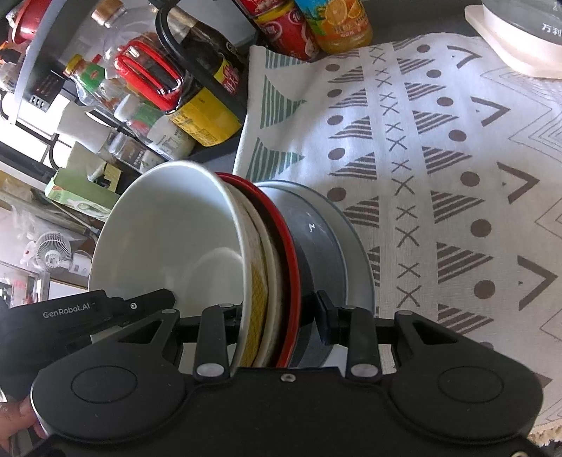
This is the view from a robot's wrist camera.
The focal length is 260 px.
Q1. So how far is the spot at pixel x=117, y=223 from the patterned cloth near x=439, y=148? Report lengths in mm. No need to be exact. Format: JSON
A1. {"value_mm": 273}

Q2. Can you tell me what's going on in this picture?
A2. A black gripper is at a stack of bowls and plates tipped up on its side over a patterned cloth, with bottles and cans in the background.

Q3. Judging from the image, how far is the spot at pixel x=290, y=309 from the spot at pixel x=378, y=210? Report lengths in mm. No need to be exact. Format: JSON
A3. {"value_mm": 143}

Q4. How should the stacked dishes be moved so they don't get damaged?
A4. Slowly, with a gentle grip and support underneath.

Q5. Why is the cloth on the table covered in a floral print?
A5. It isn't floral; the print is geometric.

